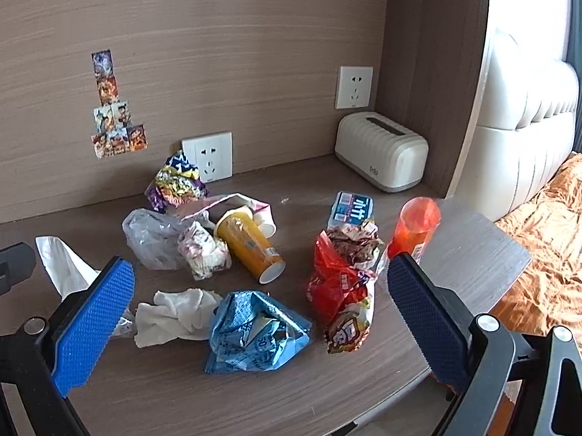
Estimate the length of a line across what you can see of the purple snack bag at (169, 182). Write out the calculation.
True span ≈ 8.3 cm
Edge pixels: (146, 192), (198, 170)
Apparent span = √((198 - 146)² + (192 - 170)²) = 56 px
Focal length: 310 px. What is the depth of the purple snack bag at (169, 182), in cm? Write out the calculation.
Depth = focal length × true span / apparent span = 310 × 8.3 / 56 = 45.9 cm
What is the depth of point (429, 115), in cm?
50.1
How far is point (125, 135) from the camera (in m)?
0.44
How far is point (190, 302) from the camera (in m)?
0.29
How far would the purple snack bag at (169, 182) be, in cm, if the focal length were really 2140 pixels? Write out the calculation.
Depth = focal length × true span / apparent span = 2140 × 8.3 / 56 = 317.2 cm
